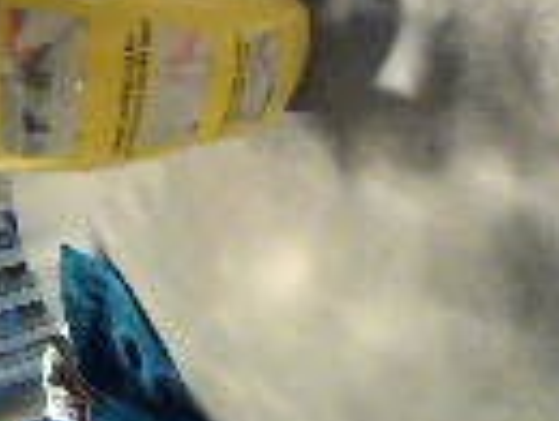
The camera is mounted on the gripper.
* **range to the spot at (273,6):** 7.7 cm
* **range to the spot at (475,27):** 6.8 cm
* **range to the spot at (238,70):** 6.9 cm
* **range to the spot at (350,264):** 12.8 cm
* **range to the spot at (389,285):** 12.1 cm
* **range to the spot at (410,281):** 11.5 cm
